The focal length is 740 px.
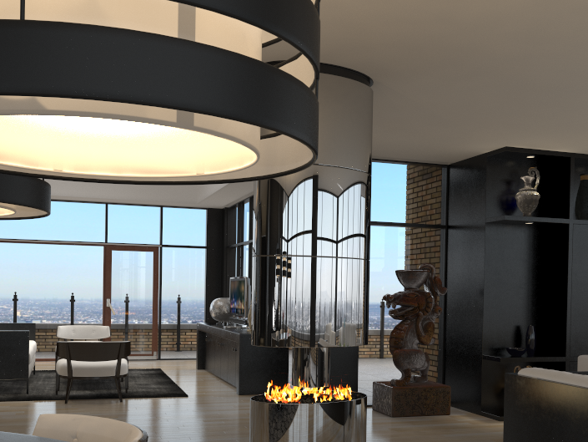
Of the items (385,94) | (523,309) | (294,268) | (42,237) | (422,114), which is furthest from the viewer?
(42,237)

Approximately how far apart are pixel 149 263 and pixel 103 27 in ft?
41.4

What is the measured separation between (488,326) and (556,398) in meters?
3.41

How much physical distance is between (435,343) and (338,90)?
426cm

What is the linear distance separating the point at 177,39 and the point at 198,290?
42.1 ft

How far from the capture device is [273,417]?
467 centimetres

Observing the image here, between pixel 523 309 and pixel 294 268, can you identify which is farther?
pixel 523 309

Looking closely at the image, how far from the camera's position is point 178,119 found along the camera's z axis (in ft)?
2.53

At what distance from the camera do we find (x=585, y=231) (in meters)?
7.58

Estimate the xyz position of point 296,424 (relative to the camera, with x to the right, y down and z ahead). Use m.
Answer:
(0.01, 1.31, 4.66)

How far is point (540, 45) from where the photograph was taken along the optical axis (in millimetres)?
4465

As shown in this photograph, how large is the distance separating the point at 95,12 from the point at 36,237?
41.3ft

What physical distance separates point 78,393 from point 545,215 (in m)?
5.67

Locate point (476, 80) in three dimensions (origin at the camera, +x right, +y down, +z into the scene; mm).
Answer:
(1266, -963, 5203)

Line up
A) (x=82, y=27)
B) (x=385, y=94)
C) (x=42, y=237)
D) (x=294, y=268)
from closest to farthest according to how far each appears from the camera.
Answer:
(x=82, y=27)
(x=294, y=268)
(x=385, y=94)
(x=42, y=237)

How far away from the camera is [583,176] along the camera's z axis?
7820mm

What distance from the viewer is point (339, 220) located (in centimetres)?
488

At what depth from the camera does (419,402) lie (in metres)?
7.36

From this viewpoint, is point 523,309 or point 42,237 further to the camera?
point 42,237

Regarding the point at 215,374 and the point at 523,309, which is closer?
the point at 523,309

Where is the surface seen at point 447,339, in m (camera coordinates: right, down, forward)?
(1.74, 1.34, 8.23)

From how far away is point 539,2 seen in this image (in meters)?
3.83

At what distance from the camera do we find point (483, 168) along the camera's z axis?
7.76m
